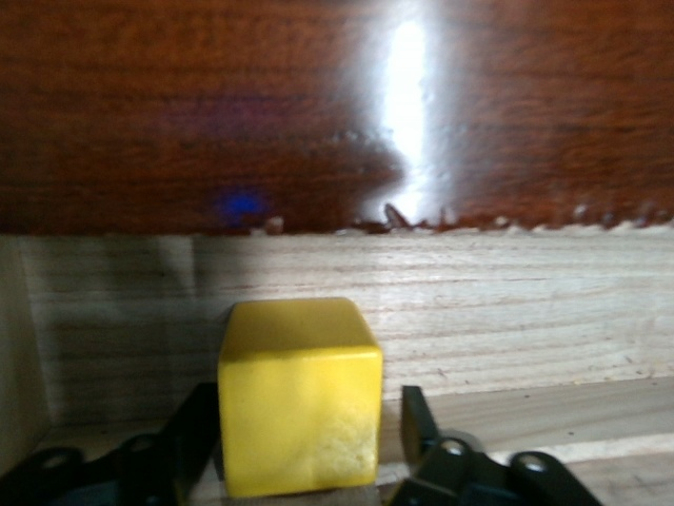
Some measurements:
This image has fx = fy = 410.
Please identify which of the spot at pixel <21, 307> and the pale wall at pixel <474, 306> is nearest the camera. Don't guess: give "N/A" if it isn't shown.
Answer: The spot at pixel <21, 307>.
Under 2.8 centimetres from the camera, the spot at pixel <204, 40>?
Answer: No.
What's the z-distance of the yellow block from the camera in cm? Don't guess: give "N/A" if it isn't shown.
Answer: 12.6 centimetres.
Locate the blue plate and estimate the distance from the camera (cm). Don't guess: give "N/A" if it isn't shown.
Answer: N/A
